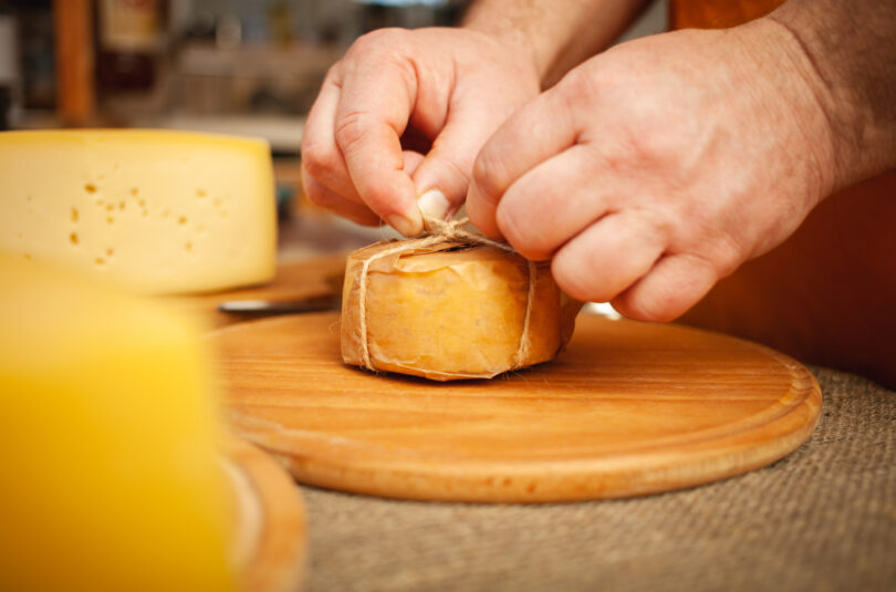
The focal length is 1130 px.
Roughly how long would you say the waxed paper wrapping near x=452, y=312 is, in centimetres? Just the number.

8.8

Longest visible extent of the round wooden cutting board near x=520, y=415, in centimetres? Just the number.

20.1

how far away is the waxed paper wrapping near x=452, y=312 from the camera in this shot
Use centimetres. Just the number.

42.0

